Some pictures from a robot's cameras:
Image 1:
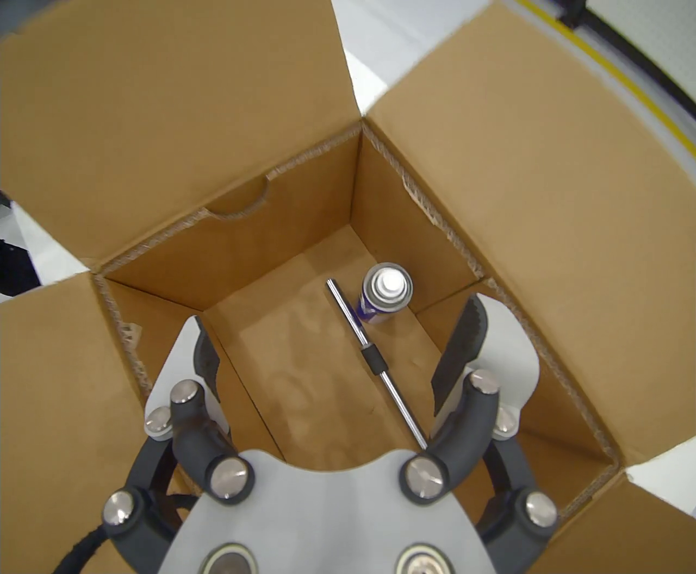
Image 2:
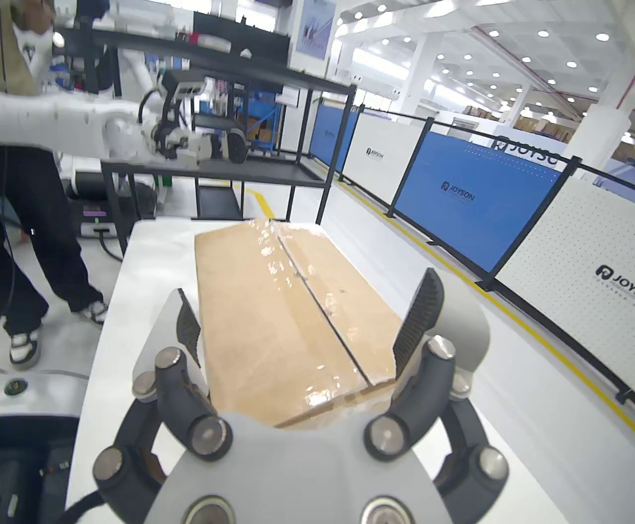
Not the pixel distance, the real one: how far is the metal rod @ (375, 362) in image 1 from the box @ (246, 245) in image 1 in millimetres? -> The distance is about 184 millimeters.
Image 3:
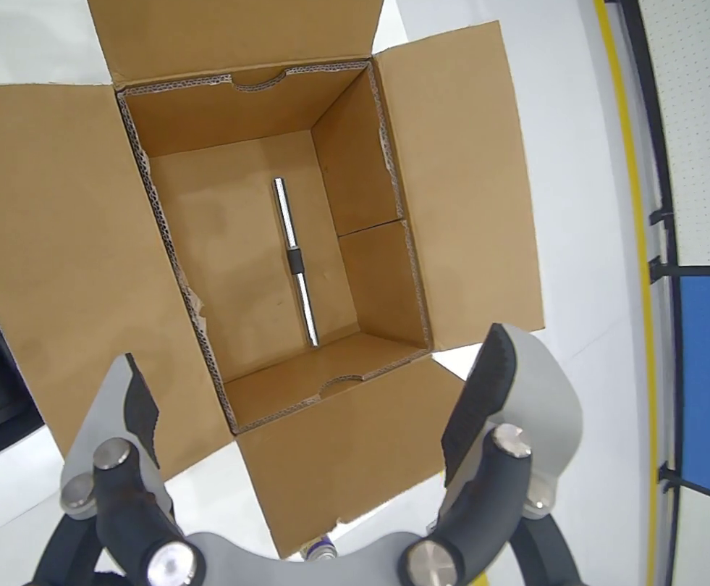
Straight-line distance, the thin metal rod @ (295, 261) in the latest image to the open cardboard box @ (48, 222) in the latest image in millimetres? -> Estimated: 278 millimeters.
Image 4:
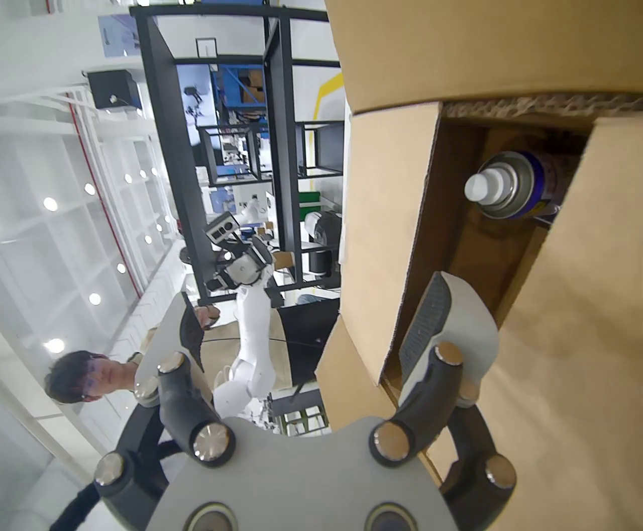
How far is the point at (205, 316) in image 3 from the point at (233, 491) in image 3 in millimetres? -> It's about 251 millimeters.
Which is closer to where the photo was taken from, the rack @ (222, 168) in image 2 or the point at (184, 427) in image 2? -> The point at (184, 427) in image 2 is closer.
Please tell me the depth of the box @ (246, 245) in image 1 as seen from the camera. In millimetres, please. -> I'd estimate 253 millimeters.
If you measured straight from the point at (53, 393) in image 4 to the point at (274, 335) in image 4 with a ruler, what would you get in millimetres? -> It's about 775 millimeters.
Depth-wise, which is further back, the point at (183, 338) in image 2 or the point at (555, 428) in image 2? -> The point at (555, 428) in image 2 is further.
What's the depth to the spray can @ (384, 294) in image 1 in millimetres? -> Its depth is about 220 millimeters.
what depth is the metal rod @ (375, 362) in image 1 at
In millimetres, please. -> Around 291 millimeters.
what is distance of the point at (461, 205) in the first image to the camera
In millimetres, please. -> 176 millimeters.
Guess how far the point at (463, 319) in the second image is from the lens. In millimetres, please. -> 78 millimeters, roughly.
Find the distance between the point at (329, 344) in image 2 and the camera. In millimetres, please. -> Somewhere near 223 millimeters.
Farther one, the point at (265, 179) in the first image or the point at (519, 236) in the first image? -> Looks like the point at (265, 179) in the first image.
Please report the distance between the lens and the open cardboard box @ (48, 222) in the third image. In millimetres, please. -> Its depth is about 216 millimeters.
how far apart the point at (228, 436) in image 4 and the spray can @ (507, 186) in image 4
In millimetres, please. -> I get 183 millimeters.
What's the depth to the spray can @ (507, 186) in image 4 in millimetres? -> Around 140 millimeters.
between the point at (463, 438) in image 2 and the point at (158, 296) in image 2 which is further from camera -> The point at (158, 296) in image 2 is further away.
